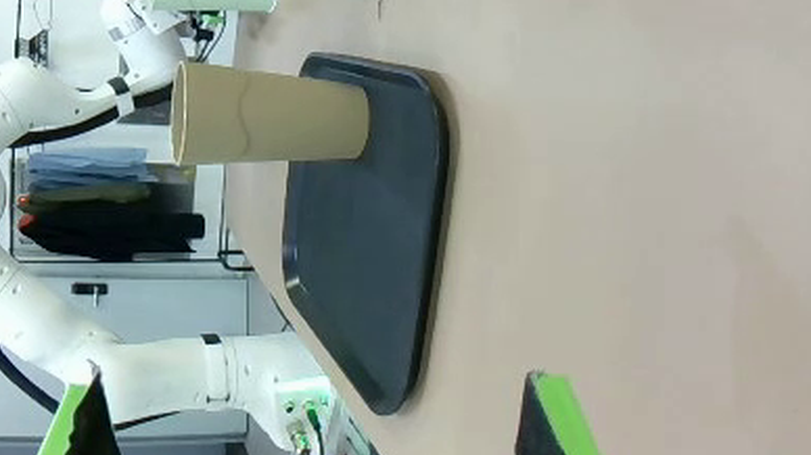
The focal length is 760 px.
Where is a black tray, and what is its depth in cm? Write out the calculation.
Position in the image: (360, 218)
Endpoints: (345, 374), (380, 63)
Span in the image = √((380 - 345)² + (374 - 63)²) = 313 px
True span ≈ 26.3 cm
Depth = focal length · true span / span in the image = 760 · 26.3 / 313 = 63.9 cm
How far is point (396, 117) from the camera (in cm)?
57.3
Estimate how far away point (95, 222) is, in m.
4.279
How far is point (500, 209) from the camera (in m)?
0.436
